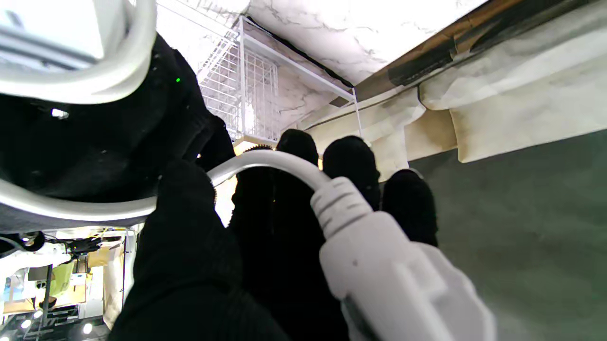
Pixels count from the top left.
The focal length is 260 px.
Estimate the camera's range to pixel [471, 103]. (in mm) 621 millimetres.
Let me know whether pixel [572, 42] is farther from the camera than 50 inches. Nope.
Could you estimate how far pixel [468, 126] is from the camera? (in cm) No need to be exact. 61 centimetres.
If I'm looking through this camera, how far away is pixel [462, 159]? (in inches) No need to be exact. 24 inches.
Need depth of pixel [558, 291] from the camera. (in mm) 430 millimetres.
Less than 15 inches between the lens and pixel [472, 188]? Nope.
